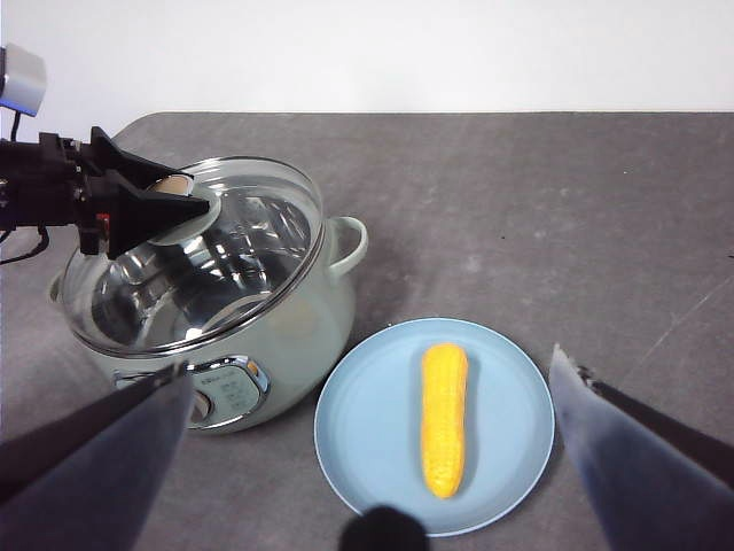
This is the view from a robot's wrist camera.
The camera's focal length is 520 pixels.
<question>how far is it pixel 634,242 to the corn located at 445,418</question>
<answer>30.6 centimetres</answer>
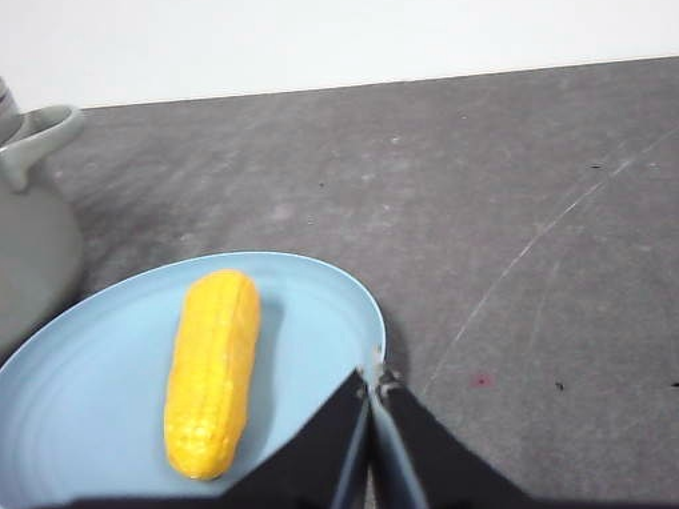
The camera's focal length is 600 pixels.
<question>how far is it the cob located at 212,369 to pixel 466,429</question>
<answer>11.8 centimetres</answer>
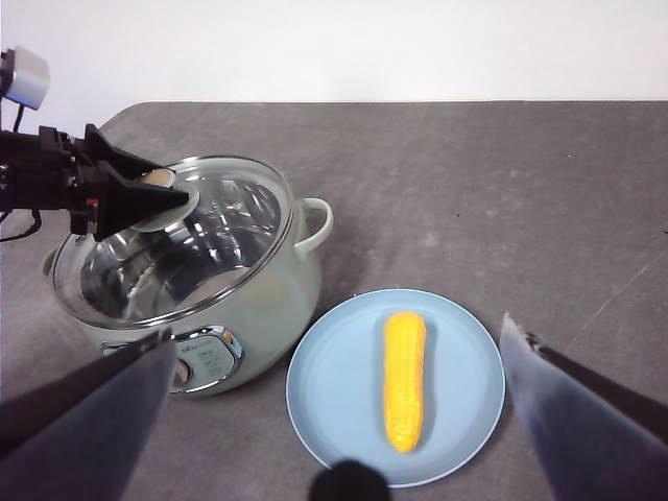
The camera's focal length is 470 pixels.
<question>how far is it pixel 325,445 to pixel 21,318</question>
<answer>45.1 centimetres</answer>
